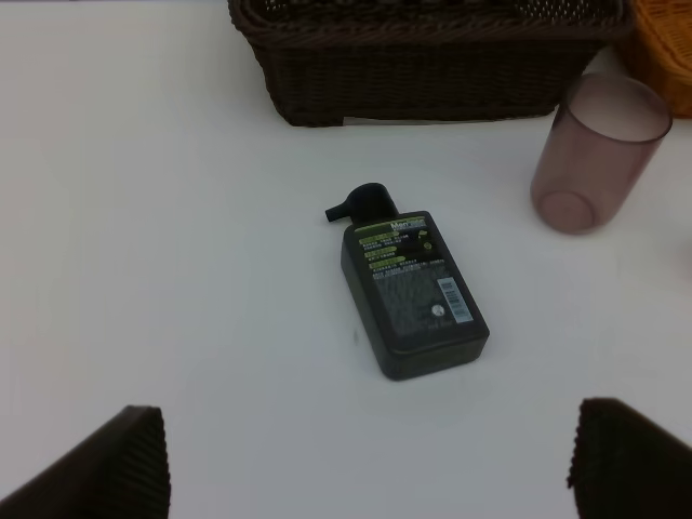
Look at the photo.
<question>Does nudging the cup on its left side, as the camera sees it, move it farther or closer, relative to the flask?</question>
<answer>farther</answer>
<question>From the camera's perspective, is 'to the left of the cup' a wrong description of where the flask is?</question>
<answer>no</answer>
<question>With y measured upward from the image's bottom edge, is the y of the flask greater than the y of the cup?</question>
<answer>no</answer>
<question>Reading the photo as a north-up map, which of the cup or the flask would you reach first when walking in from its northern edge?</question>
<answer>the cup</answer>
